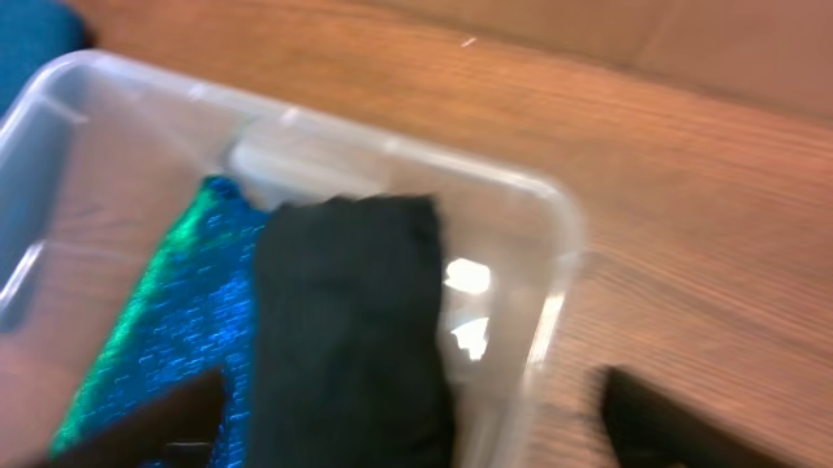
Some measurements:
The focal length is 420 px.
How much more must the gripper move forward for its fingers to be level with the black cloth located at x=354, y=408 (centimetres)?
7.5 centimetres or so.
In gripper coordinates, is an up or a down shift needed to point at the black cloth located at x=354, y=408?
Shift down.
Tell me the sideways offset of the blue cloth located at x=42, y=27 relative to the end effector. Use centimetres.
Just about 30.9 centimetres left.
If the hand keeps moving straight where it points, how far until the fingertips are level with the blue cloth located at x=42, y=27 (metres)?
Something like 0.312 metres.
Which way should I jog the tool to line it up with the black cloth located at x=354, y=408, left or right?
Left, judging by the image.
